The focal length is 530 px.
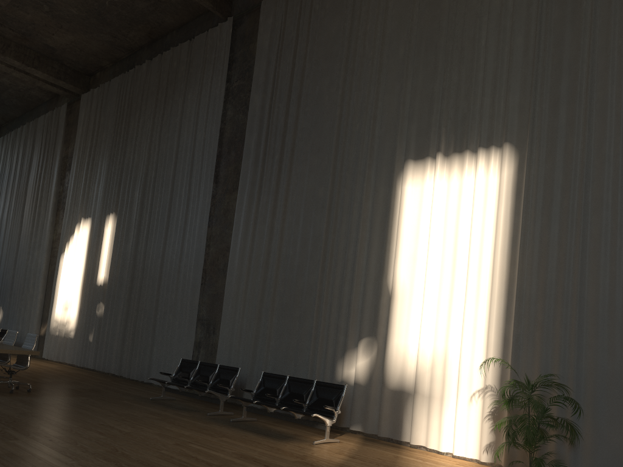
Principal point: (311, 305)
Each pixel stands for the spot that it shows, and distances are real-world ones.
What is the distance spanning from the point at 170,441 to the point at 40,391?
444 cm

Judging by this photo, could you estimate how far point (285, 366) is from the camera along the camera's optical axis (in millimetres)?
9736

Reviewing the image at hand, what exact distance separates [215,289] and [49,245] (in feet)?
30.1

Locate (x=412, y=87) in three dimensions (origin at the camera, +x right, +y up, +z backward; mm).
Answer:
(1633, 3524, -8618)

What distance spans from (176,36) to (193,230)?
589 centimetres

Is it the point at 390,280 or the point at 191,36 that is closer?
the point at 390,280

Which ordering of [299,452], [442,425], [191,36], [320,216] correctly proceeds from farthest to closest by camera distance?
1. [191,36]
2. [320,216]
3. [442,425]
4. [299,452]

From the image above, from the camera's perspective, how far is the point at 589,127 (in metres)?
6.75

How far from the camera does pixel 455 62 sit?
823 cm

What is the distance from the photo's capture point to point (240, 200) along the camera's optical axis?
11234 millimetres

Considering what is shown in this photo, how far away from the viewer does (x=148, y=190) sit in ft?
45.3

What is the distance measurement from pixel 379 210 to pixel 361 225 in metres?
0.40

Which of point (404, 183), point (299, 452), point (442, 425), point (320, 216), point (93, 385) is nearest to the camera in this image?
point (299, 452)

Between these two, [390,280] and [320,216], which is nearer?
[390,280]

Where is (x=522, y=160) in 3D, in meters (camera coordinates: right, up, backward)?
(2.89, 1.98, -7.31)

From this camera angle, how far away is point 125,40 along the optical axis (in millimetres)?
15122

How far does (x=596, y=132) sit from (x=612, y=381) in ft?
10.2

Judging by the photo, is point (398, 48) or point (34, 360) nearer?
point (398, 48)

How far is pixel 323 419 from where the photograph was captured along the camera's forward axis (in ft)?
24.6

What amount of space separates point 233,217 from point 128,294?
13.2ft

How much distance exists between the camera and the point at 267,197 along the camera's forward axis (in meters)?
10.7

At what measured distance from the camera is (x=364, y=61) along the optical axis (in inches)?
373

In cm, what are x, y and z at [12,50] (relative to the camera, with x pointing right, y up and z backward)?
(-886, 756, -1584)
